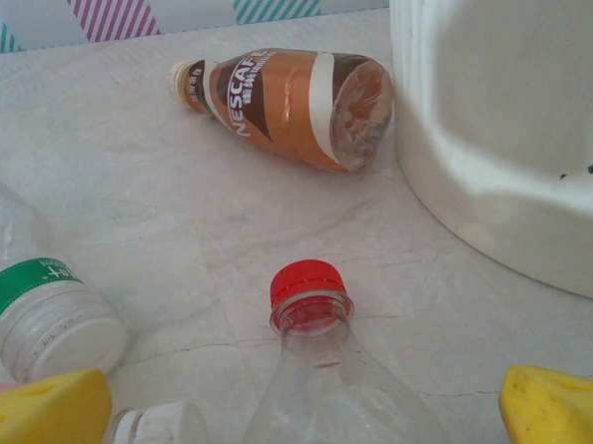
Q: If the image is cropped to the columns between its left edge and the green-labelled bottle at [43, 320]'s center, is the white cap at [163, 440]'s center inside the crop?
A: no
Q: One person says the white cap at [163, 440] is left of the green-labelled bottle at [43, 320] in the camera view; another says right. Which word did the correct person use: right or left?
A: right
